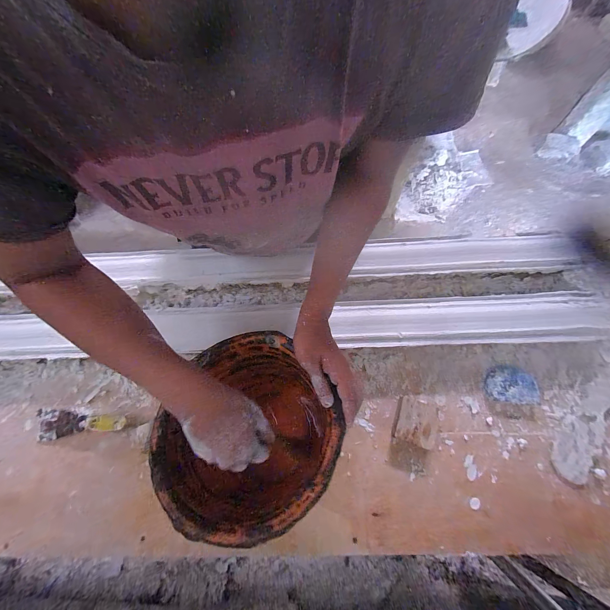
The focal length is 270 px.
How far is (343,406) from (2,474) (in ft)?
2.18

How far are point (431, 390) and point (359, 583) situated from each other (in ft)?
3.05

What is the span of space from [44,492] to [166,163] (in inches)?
25.44

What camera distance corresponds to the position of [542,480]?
0.46 meters

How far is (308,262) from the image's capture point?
0.56 m

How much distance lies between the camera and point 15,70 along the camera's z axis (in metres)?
0.15

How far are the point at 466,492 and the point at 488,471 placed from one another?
5.3cm

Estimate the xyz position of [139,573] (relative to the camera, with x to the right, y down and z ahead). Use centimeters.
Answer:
(-61.7, 100.1, 100.5)

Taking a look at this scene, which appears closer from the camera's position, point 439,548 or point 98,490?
point 439,548

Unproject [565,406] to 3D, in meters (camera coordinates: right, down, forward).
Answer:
(0.478, 0.186, 0.494)

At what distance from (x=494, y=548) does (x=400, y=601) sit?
80.4 centimetres

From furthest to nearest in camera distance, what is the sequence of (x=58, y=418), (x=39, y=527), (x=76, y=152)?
1. (x=58, y=418)
2. (x=39, y=527)
3. (x=76, y=152)

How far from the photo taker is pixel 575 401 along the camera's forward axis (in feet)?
1.61

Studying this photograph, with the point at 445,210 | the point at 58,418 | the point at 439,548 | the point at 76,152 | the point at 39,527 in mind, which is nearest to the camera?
the point at 76,152

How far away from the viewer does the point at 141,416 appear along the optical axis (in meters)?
0.54

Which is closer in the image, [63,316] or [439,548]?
[63,316]

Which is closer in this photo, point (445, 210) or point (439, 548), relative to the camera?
point (439, 548)

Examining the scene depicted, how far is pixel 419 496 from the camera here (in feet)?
1.51

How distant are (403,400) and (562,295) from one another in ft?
1.23

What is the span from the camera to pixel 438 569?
0.98 meters

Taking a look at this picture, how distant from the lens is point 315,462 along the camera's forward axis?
328mm

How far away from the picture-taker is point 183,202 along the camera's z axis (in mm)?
287

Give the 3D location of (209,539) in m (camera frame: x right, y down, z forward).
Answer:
(-0.107, 0.262, 0.301)
